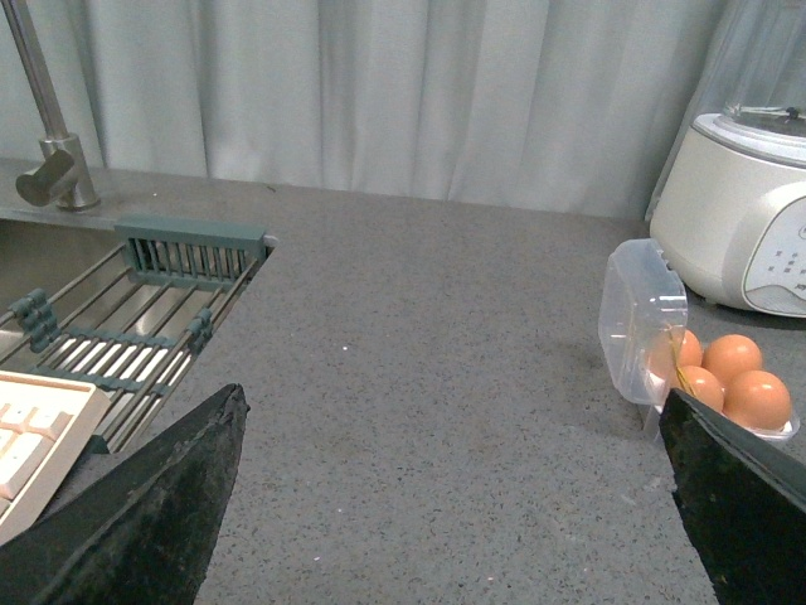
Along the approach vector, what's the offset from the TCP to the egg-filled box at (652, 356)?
Approx. 0.190 m
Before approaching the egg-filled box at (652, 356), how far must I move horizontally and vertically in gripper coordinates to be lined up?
Right by 0.155 m and down by 0.120 m
